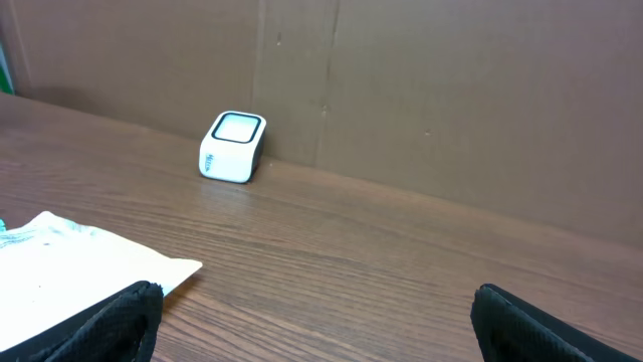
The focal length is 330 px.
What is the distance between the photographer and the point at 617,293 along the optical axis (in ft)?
1.39

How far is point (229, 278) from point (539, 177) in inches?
20.59

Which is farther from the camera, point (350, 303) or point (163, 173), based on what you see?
point (163, 173)

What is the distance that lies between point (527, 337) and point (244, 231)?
390 mm

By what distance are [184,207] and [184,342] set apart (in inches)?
8.72

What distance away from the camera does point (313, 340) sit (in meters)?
0.30

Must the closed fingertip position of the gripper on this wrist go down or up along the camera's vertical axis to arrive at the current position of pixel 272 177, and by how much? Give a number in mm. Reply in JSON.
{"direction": "up", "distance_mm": 39}

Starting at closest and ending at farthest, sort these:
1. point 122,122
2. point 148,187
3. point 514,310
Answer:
1. point 514,310
2. point 148,187
3. point 122,122

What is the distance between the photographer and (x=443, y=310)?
0.35m

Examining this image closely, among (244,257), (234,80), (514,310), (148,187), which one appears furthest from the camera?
(234,80)

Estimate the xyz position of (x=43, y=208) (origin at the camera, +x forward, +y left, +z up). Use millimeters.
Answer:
(413, 352, -37)

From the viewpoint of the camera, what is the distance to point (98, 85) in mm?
748

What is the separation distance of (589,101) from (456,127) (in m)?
0.19

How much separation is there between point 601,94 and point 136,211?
692 mm

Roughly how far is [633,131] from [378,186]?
396mm

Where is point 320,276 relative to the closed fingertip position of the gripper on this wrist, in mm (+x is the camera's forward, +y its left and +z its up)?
(281, -3, -76)

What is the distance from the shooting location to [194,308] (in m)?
0.31

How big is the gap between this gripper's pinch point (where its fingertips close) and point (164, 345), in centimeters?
24.3

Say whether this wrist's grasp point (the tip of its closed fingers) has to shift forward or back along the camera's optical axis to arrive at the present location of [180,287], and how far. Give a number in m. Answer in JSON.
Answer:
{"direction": "forward", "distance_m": 0.236}

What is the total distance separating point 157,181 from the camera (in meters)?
0.52

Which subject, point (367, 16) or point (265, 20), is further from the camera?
point (265, 20)

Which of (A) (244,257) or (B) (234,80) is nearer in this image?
(A) (244,257)

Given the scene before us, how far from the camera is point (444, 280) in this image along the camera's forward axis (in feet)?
1.31

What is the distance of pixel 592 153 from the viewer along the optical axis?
0.52 meters

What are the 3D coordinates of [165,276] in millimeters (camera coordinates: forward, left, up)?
(312, 147, -93)

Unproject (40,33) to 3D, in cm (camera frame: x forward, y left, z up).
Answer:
(74.1, 63.7, 33.5)

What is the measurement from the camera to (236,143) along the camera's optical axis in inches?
21.32
